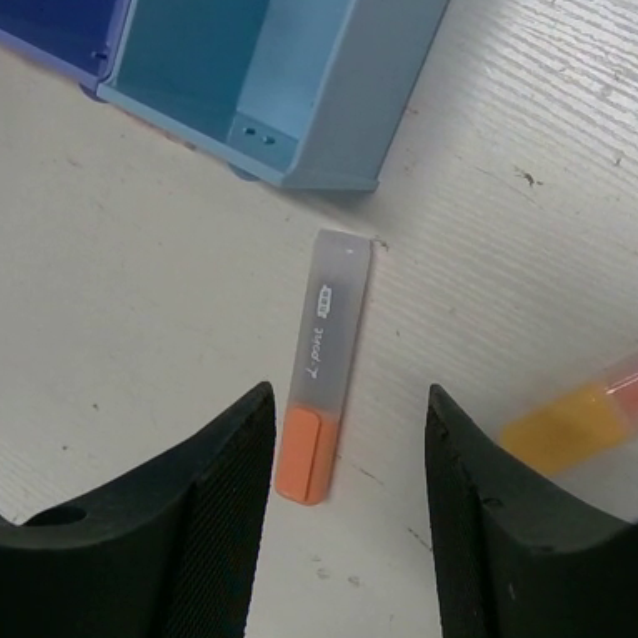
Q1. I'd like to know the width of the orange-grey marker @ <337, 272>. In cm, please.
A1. roughly 2.3 cm

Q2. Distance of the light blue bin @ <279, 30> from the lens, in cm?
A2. Its depth is about 25.8 cm.

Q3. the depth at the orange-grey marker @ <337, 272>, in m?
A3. Estimated at 0.258 m.

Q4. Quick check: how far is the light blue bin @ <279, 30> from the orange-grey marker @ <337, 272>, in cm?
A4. About 9.9 cm apart.

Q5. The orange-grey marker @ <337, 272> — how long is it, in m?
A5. 0.114 m or so.

